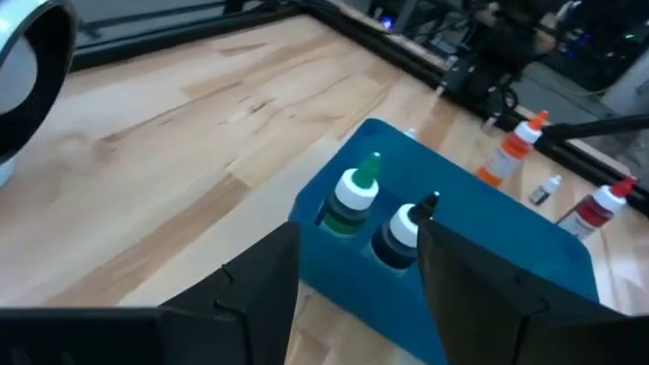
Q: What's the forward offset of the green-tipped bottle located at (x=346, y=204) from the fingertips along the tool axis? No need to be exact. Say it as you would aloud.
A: Fourteen centimetres
